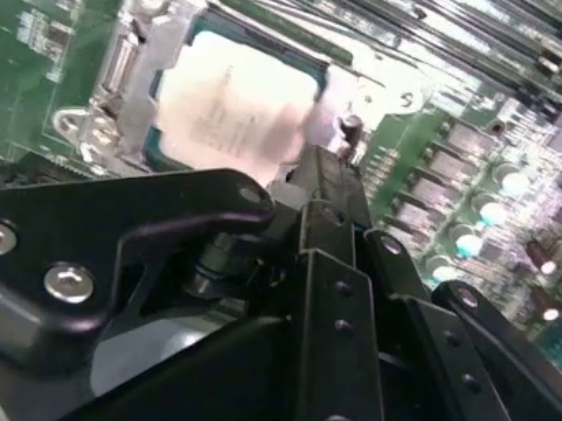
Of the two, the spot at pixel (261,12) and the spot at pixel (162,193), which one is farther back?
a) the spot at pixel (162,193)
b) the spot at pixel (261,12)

b)

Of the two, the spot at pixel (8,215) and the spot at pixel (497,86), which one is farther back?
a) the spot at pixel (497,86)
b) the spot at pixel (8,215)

a)

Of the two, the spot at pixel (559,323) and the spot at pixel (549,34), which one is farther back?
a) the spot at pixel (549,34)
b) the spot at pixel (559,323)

b)

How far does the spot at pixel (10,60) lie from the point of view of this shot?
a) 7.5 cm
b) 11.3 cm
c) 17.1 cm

c)

